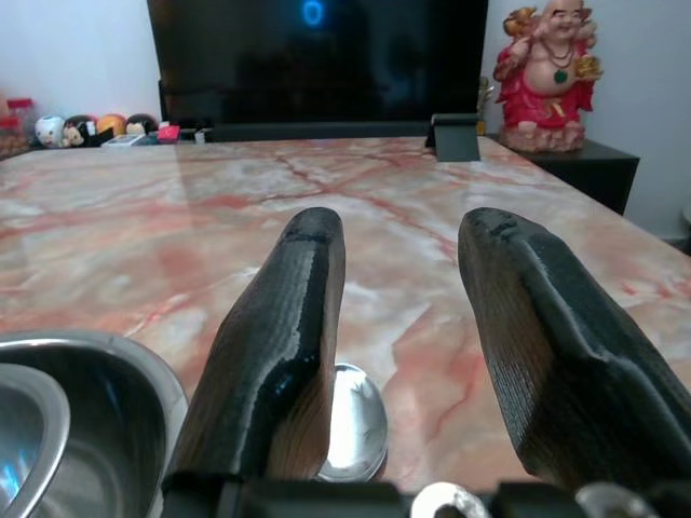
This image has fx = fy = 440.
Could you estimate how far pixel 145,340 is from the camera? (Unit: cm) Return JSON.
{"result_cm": 26.6}
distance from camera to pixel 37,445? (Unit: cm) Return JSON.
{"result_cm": 15.3}
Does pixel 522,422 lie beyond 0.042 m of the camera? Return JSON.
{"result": true}
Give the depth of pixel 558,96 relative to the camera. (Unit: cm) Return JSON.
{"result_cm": 137.7}
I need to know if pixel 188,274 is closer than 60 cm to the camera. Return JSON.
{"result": true}
